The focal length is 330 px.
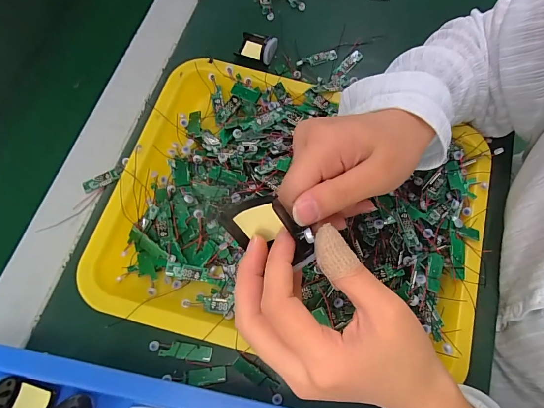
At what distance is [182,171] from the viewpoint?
33.4 cm

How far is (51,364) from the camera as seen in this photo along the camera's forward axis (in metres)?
0.26

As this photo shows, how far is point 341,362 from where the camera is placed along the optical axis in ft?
0.46

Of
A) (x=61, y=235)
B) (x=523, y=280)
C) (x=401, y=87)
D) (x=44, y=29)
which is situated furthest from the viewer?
(x=44, y=29)

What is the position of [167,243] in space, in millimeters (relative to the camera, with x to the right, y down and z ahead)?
(-91, 36, 306)

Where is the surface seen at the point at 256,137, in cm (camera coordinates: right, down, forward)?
(-1.2, -6.2, 32.4)

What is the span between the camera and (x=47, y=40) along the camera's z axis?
54.79 inches

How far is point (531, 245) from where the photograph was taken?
24.2 cm

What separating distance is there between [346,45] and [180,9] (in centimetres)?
20.7

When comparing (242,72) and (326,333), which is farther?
(242,72)

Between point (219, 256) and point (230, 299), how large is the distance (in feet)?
0.13

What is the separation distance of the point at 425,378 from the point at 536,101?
240 millimetres

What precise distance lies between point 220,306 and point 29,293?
0.17 meters

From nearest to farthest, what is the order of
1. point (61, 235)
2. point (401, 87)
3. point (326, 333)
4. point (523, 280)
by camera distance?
point (326, 333)
point (401, 87)
point (523, 280)
point (61, 235)

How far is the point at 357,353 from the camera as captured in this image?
144 mm

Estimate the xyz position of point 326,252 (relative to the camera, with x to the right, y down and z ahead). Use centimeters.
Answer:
(2.8, 2.4, 16.0)

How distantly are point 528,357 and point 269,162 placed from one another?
0.27m

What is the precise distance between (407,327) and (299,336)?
0.190 ft

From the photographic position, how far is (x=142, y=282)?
0.31m

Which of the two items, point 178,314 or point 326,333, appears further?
point 178,314

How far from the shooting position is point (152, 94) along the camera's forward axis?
0.39 meters

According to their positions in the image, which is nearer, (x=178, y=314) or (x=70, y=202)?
(x=178, y=314)

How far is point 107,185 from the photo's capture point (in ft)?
1.14
